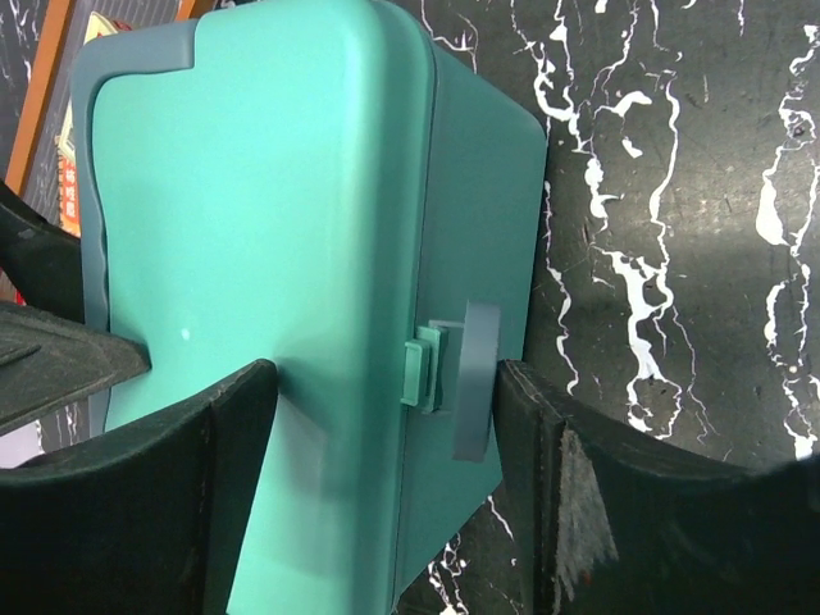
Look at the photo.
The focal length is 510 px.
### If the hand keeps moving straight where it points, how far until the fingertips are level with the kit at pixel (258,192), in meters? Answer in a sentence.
In the pointing direction, the distance still to close between the jaws and the kit at pixel (258,192) is 0.041 m.

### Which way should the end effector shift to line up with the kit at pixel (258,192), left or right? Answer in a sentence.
Aligning the TCP with the kit at pixel (258,192) requires a shift to the left.

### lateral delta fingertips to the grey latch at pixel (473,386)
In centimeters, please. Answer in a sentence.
Centering the tool tip on the grey latch at pixel (473,386) calls for a sideways translation of 2.4 cm right.

